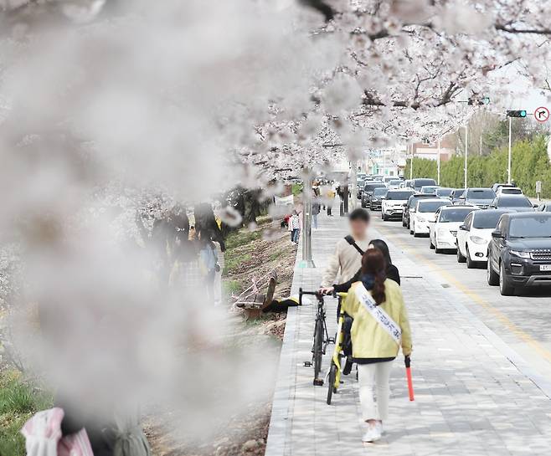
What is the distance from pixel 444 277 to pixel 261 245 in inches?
658

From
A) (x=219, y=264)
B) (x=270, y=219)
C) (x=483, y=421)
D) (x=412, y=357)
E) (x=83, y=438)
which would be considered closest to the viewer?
(x=83, y=438)

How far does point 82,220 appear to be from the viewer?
12.2m

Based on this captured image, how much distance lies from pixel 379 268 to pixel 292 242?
27224 mm

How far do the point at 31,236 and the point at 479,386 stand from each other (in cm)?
439

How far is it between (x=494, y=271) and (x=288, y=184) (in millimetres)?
25001

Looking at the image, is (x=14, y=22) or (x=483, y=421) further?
(x=483, y=421)

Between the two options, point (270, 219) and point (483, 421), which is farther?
point (270, 219)

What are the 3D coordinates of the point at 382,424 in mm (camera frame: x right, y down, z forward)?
(816, 1505, 8273)

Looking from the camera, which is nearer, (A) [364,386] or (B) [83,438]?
(B) [83,438]

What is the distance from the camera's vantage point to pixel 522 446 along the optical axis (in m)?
7.86

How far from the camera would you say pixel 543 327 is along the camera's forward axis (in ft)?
50.4

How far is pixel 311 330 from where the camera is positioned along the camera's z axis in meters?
13.9

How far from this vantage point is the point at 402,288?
20266 mm

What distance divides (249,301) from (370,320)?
8.70m

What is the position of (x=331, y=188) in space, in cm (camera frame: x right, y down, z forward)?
(327, -231, 6350)

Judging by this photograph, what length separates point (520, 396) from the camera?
32.2 ft

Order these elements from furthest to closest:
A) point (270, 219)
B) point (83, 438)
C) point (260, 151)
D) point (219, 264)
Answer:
point (270, 219) > point (260, 151) > point (219, 264) > point (83, 438)

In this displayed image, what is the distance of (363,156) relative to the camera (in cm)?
3262

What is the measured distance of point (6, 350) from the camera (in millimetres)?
19766

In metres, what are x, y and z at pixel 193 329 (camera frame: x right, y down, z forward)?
(-1.20, 1.47, 15.68)

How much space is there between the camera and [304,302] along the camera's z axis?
17.1 m

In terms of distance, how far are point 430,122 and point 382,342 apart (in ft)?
54.8
